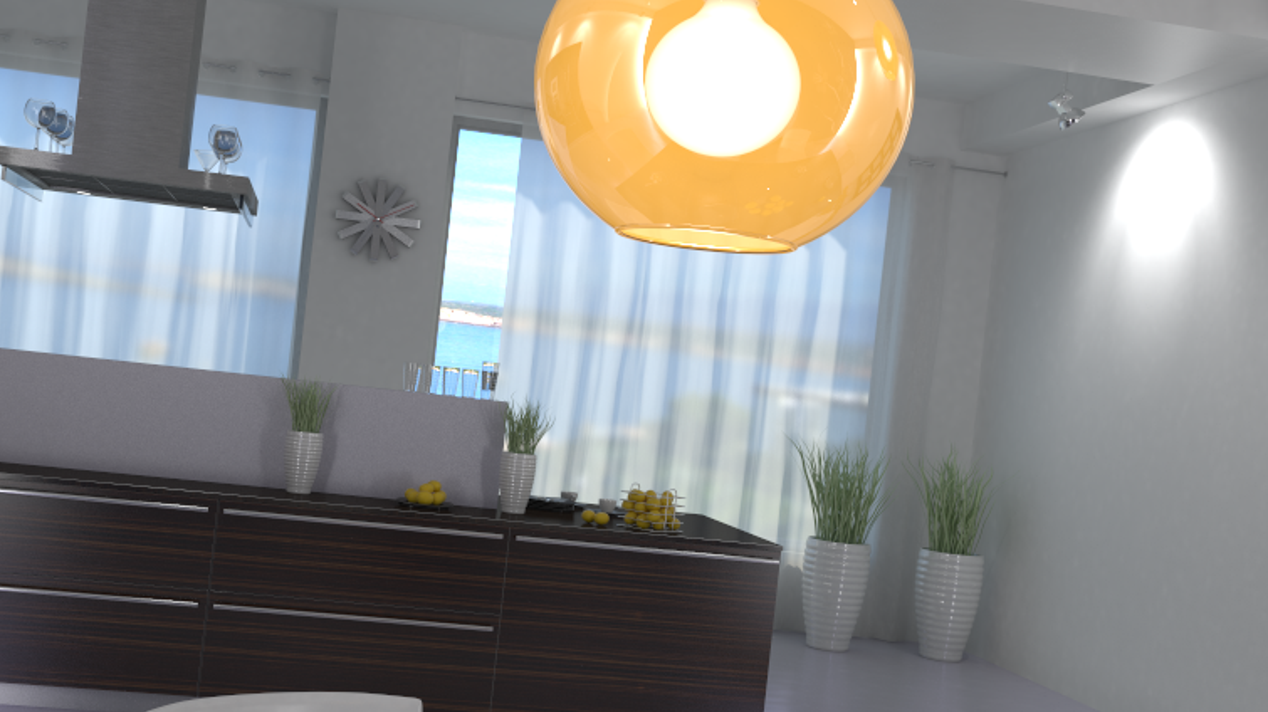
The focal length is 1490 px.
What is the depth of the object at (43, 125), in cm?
609.7
